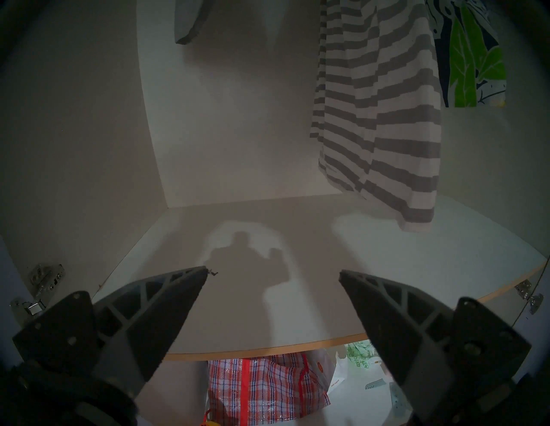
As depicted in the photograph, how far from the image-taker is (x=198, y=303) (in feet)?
1.015

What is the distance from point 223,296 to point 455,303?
35.8cm

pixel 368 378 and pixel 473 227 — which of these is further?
pixel 368 378

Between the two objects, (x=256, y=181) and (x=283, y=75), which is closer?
(x=283, y=75)

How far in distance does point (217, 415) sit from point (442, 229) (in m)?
0.930

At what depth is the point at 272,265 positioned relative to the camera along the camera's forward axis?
390 mm

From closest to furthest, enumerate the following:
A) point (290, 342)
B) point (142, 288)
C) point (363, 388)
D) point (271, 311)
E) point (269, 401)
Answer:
point (142, 288), point (290, 342), point (271, 311), point (269, 401), point (363, 388)

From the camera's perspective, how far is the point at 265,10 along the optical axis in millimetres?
484

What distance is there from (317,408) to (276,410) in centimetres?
17.0

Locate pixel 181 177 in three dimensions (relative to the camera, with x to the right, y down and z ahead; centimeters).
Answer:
(-29.6, -11.2, 65.3)

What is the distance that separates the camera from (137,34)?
0.460 metres

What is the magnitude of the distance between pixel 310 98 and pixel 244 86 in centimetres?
19.7

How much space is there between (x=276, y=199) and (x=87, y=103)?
0.553 metres

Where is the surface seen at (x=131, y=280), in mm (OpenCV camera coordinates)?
(-265, 129, 358)

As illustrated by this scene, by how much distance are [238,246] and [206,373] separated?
64.8 cm

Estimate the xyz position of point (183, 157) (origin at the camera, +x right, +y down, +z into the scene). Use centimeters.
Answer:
(-27.8, -16.9, 62.8)

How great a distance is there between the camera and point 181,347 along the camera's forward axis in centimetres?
24.0

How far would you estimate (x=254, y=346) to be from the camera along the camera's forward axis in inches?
9.58

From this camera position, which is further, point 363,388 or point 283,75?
point 363,388

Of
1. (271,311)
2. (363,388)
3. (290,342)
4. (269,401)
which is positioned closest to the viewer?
(290,342)

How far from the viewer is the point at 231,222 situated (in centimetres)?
56.9

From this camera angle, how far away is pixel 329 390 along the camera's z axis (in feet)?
2.483

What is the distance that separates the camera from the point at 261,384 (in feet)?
2.211
